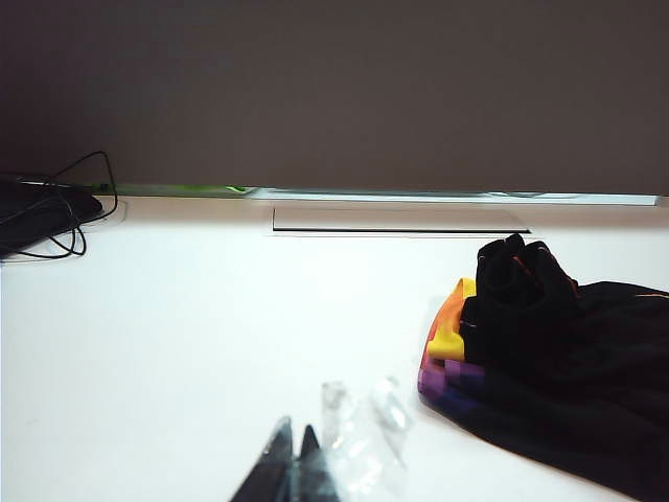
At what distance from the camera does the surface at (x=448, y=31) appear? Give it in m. About 0.653 meters.
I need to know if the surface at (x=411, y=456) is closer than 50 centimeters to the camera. yes
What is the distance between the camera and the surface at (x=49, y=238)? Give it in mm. Roughly 578 millimeters.
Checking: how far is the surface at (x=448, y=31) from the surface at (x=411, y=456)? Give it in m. Approximately 0.561 meters.
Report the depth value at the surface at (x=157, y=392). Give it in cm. 35.4 centimeters or so.
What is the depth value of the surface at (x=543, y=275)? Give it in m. Estimated at 0.386 meters.
